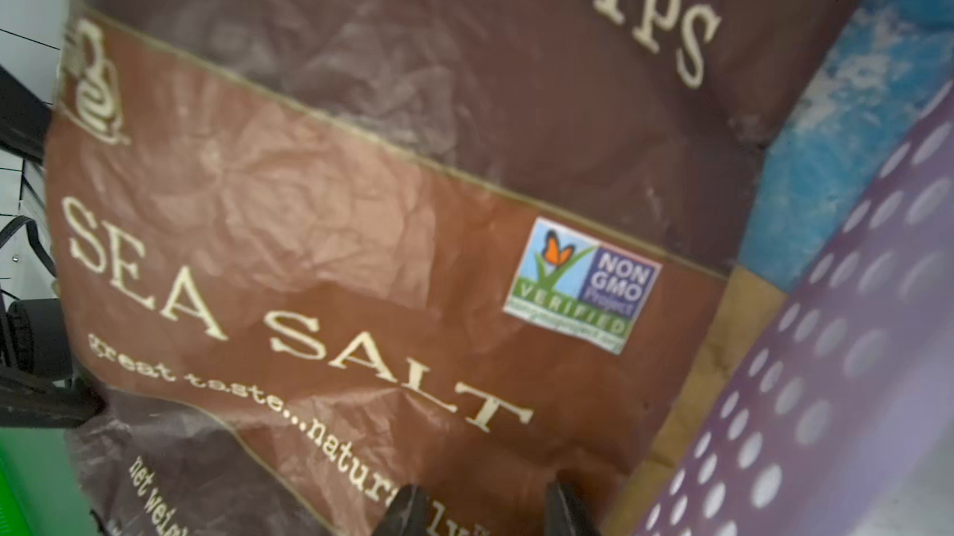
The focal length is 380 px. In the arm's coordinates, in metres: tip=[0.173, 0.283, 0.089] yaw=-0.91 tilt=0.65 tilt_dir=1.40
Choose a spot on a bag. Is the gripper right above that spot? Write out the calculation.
Bag: pixel (484, 487)
Going straight down, the gripper lands at: (486, 505)
Error right in the picture ≈ 0.001 m
Error up in the picture ≈ 0.006 m
Picture right, in the arm's axes = (cos(yaw), sin(yaw)) = (cos(-0.91), sin(-0.91)) = (0.614, -0.790)
Picture up, in the arm's axes = (-sin(yaw), cos(yaw)) = (0.790, 0.614)
Move = error right * picture right + error up * picture up = 0.001 * (0.614, -0.790) + 0.006 * (0.790, 0.614) = (0.005, 0.003) m
Target = tip + move = (0.173, 0.283) + (0.005, 0.003) = (0.178, 0.286) m
Length of the move = sqrt(0.005^2 + 0.003^2) = 0.006 m
Lined up (within 0.02 m)? 0.006 < 0.02, so yes
